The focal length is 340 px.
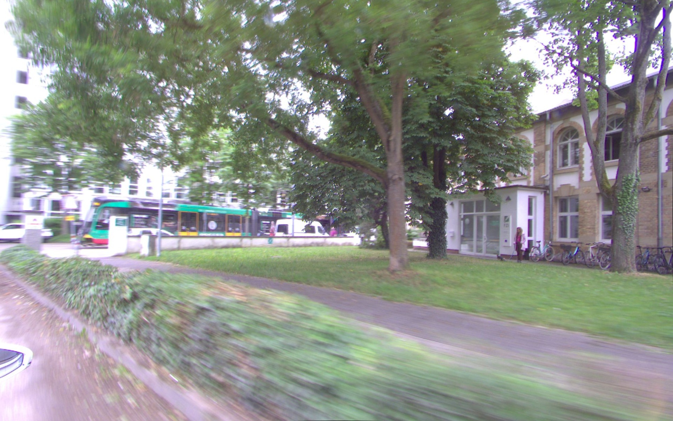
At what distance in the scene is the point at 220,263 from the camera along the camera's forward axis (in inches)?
454

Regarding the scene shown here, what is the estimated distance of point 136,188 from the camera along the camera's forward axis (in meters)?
44.0

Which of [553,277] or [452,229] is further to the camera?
[452,229]

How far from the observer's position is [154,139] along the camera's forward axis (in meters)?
10.2

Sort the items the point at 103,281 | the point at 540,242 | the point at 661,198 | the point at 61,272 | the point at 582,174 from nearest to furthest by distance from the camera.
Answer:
the point at 103,281 → the point at 61,272 → the point at 661,198 → the point at 582,174 → the point at 540,242

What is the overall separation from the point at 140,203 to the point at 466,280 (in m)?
23.7

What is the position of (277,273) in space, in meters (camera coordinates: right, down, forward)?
(-1.62, 1.46, 9.31)

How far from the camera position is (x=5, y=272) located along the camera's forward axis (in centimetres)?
976

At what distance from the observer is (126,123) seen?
603cm

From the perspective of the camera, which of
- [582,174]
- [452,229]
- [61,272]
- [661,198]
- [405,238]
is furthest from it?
[452,229]

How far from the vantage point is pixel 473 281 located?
8.63 metres

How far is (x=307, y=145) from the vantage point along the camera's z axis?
9.73m

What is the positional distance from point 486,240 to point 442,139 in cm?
897

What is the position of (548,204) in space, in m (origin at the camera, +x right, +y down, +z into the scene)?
(11.42, -0.63, 18.53)

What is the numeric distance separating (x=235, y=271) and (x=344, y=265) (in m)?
3.48

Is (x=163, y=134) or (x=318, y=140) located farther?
(x=163, y=134)

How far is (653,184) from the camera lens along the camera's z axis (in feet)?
46.7

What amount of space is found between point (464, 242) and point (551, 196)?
6288 mm

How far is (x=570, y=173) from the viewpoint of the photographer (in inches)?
694

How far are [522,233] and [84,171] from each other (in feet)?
132

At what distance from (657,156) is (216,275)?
17.6 metres

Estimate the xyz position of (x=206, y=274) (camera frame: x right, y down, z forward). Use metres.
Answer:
(-3.51, 1.50, 9.24)

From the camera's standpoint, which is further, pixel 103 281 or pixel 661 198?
pixel 661 198
